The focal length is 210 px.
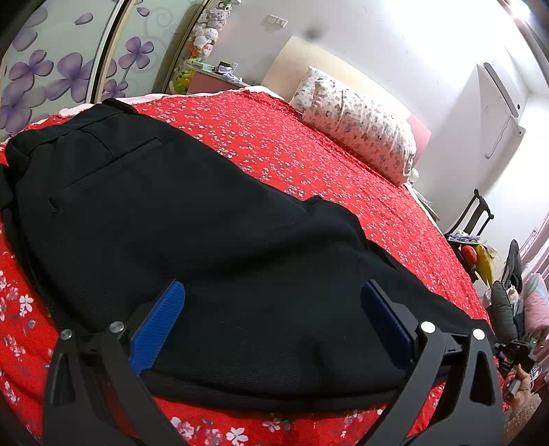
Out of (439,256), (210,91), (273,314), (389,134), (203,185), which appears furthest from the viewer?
(210,91)

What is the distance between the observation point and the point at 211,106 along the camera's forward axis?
47.2 centimetres

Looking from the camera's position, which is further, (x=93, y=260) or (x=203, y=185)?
(x=203, y=185)

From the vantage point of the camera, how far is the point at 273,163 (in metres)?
0.386

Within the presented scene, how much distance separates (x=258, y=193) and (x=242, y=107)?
1.889ft

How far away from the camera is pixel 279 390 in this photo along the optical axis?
8.8 centimetres

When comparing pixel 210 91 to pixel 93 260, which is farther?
pixel 210 91

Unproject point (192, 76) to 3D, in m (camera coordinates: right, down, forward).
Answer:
(-0.637, -1.140, 1.285)

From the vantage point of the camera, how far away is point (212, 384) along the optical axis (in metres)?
0.079

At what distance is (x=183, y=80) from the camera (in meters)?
1.329

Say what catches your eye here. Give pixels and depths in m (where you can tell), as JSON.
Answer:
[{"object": "bed", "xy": [343, 170]}, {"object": "pillow", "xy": [361, 125], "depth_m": 0.948}, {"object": "pants", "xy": [191, 218], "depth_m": 0.144}]

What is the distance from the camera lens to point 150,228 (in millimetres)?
122

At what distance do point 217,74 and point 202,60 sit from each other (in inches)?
16.50

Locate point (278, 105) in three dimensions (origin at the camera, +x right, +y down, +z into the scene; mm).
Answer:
(25, -672, 1094)

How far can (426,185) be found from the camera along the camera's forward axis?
5.731ft

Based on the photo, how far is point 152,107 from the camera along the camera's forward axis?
12.22 inches

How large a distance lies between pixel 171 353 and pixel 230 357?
3.1 centimetres

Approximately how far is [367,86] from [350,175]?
1.292 meters
